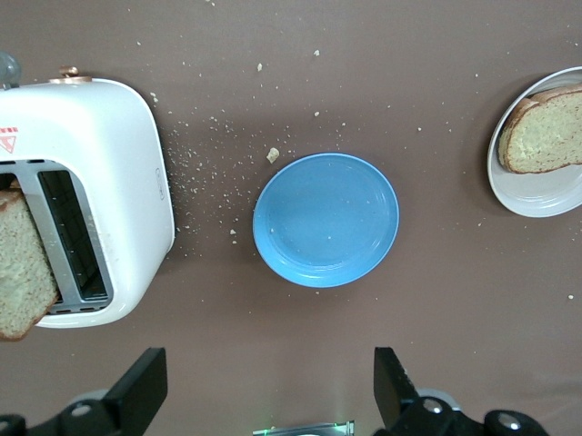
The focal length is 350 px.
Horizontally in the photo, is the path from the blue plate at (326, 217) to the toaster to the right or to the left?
left

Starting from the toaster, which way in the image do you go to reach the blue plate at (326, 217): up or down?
down

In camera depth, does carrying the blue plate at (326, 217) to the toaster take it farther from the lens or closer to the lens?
closer

